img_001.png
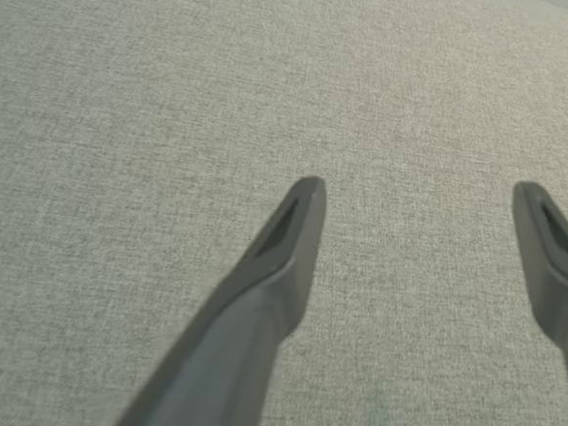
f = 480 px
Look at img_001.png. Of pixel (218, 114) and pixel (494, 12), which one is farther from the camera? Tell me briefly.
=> Pixel (494, 12) is deeper.
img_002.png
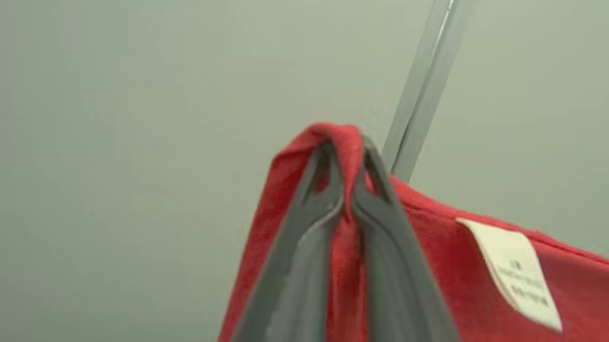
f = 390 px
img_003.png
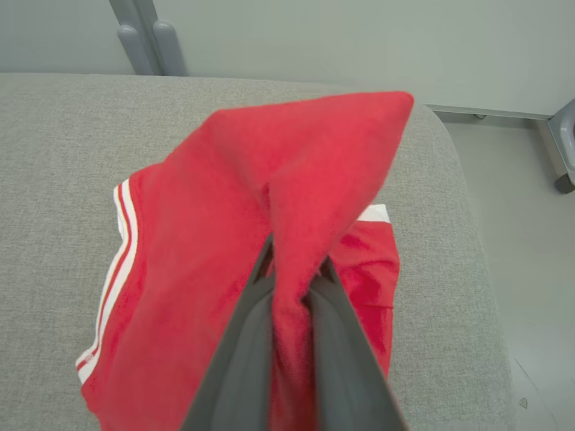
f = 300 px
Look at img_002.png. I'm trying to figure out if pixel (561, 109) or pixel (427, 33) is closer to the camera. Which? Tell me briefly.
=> I'd say pixel (427, 33).
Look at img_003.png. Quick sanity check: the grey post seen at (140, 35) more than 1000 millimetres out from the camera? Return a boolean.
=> False
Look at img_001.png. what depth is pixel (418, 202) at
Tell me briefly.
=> About 199 millimetres.
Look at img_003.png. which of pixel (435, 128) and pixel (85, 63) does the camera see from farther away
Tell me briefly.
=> I'd go with pixel (85, 63).
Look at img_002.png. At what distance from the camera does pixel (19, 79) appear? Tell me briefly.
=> About 384 millimetres from the camera.
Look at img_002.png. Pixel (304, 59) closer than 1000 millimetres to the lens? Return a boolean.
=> True
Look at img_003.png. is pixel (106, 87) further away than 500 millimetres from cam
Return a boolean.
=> False
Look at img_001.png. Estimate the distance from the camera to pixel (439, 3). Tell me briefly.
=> Around 312 millimetres.
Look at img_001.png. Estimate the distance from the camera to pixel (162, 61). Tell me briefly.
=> It's 229 millimetres away.
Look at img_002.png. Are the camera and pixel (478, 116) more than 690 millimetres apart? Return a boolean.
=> False
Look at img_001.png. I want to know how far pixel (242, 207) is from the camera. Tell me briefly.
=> Somewhere near 189 millimetres.
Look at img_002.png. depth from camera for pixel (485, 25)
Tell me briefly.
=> That's 496 millimetres.
